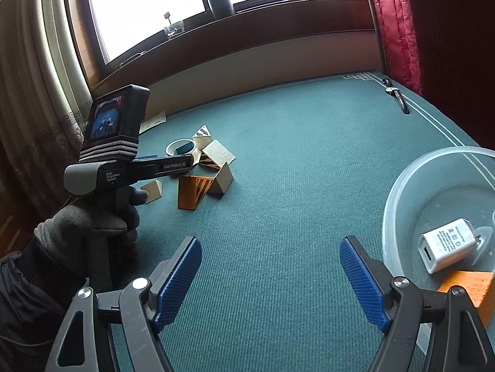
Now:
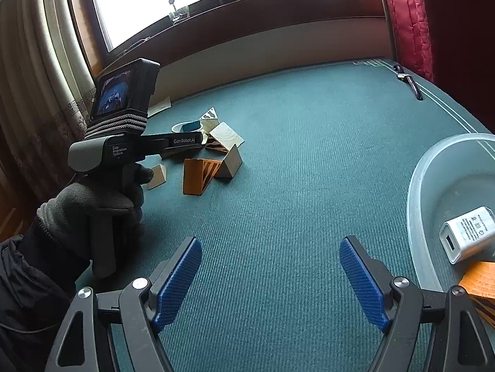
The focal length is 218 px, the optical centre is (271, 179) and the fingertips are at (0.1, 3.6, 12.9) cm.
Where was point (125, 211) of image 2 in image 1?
[119, 231]
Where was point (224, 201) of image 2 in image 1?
[216, 216]
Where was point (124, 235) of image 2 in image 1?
[119, 254]
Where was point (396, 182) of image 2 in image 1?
[377, 197]
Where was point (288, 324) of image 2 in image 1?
[273, 328]
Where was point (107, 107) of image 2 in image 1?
[101, 130]
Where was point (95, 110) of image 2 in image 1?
[88, 133]
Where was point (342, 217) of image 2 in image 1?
[325, 231]
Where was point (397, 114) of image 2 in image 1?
[383, 129]
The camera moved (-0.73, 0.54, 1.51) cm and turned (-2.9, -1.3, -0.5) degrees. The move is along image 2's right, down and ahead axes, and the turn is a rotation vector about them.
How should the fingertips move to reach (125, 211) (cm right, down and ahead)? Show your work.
Same point in image 1: (119, 231)
Lens distortion: too large to triangulate
Estimated depth ≈ 17.0 cm
Right of the camera ≈ -13.9 cm
Down from the camera ≈ 3.0 cm
Offset = (right, down, depth) - fingertips = (-13.9, 3.0, 17.0) - (0.1, 3.6, 12.9) = (-14.0, -0.6, 4.1) cm
Between the fingers? no
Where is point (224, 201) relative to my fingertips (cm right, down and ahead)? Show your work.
Same point in image 1: (216, 216)
Lens distortion: small
Without the rotation = (216, 216) rotated by (2.9, 1.3, 0.5) degrees = (221, 204)
Disparity in x = 221 - 224 = -3 px, too small to triangulate
Estimated depth ≈ 21.8 cm
Right of the camera ≈ -4.9 cm
Down from the camera ≈ 2.3 cm
Offset = (right, down, depth) - fingertips = (-4.9, 2.3, 21.8) - (0.1, 3.6, 12.9) = (-5.0, -1.3, 8.9) cm
Between the fingers? no
